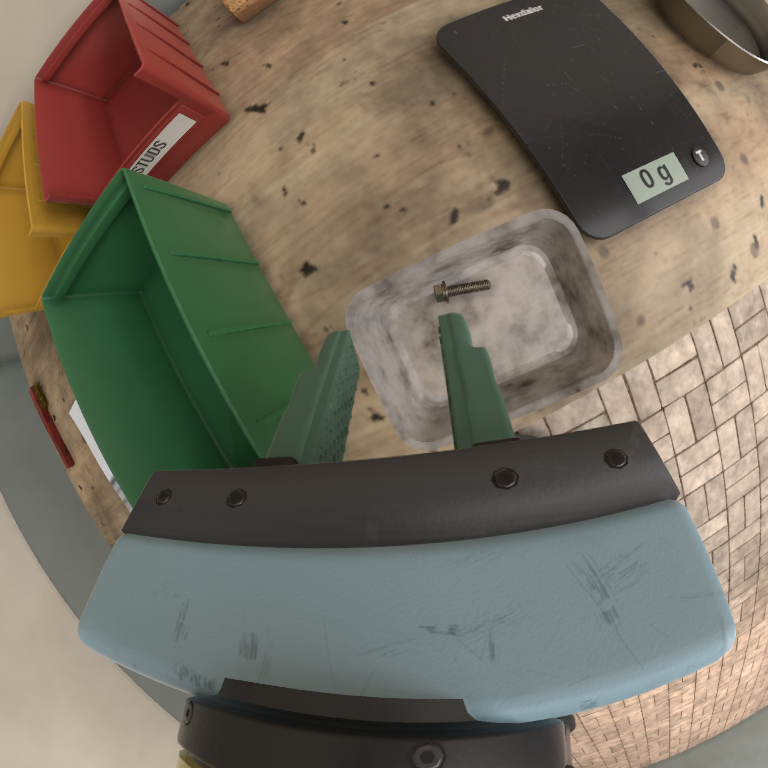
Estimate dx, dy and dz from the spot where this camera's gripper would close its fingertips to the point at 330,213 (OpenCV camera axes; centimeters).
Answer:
(-4.8, -11.9, 11.8)

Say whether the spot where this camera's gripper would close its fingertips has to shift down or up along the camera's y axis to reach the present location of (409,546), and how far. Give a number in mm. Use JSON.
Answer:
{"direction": "down", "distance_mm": 42}

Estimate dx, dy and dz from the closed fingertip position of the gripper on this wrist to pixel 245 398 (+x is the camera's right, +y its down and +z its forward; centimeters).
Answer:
(-8.3, 2.5, 4.3)

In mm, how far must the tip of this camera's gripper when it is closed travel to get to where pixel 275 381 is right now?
111

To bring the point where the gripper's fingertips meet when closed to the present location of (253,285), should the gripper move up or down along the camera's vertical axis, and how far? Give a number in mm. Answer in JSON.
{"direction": "up", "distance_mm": 59}

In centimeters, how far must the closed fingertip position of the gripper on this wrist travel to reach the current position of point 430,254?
13.8

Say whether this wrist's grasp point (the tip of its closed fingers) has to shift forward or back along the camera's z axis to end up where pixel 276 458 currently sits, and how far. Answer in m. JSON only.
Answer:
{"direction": "back", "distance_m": 0.064}

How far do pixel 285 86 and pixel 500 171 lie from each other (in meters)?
0.21

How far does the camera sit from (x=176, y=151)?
0.26 metres

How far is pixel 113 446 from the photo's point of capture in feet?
0.77

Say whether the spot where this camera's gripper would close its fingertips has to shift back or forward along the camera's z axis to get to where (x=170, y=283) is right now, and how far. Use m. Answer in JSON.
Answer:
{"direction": "forward", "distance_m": 0.023}

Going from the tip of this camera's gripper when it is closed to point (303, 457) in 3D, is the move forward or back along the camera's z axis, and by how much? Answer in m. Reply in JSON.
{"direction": "back", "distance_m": 0.060}

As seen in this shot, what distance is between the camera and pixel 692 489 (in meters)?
1.05

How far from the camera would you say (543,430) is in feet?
3.77

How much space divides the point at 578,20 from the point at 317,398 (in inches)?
14.20

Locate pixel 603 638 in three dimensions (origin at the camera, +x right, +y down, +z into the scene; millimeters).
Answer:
(27, 31, 32)

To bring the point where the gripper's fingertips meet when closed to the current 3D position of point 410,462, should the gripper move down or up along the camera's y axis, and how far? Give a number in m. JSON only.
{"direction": "down", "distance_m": 0.031}

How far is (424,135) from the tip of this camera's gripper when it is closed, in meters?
0.20

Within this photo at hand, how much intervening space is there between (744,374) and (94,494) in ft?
6.24

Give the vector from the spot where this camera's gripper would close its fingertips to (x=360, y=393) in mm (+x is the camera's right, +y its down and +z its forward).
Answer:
(-25, 25, 146)
